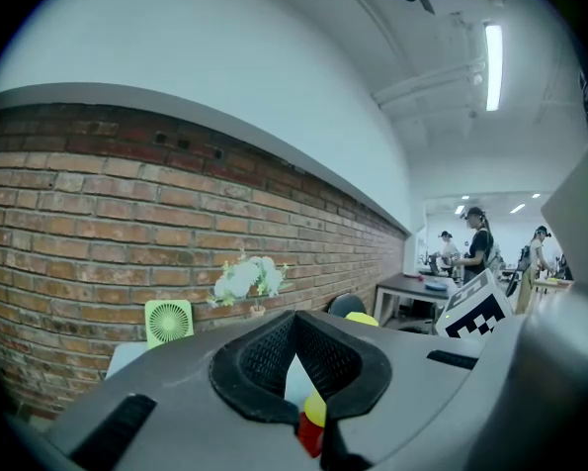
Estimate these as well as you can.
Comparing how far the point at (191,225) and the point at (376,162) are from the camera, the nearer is the point at (191,225).
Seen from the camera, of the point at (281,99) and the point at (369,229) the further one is the point at (369,229).
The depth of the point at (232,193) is 0.48 metres.
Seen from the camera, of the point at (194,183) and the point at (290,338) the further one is the point at (194,183).
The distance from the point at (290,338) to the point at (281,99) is 0.65 metres.
